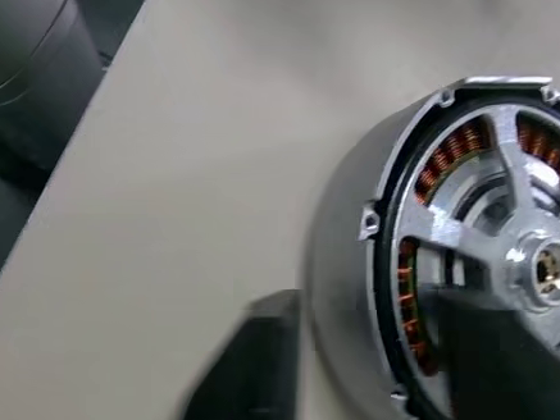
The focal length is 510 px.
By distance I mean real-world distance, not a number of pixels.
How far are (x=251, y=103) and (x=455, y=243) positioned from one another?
0.061 metres

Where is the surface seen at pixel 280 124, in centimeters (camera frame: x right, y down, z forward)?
(0.0, -2.2, 13.2)

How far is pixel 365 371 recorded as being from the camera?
114 mm

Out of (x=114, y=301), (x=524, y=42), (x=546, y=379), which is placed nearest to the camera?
(x=546, y=379)

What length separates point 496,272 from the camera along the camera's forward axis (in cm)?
10.5

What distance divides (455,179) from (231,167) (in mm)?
55

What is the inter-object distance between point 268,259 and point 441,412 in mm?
53

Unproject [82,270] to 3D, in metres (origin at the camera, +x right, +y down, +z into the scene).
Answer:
(-0.042, 0.013, 0.110)

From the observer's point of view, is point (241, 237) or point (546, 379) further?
point (241, 237)

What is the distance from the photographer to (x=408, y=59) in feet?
0.498

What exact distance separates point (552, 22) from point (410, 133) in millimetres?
104

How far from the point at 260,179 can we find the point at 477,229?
0.053m

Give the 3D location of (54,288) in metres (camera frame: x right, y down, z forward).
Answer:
(-0.047, 0.017, 0.107)

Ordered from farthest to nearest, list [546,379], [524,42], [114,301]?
[524,42]
[114,301]
[546,379]

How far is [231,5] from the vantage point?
0.133 m

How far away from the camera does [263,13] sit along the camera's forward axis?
135mm

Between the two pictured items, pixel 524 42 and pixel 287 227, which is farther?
pixel 524 42

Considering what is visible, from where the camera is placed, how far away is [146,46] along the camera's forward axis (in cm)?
12.3

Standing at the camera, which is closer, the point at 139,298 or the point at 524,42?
the point at 139,298

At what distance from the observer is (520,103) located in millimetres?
127

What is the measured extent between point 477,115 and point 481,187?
18 millimetres

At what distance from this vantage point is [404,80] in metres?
0.150

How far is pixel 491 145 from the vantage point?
4.96 inches
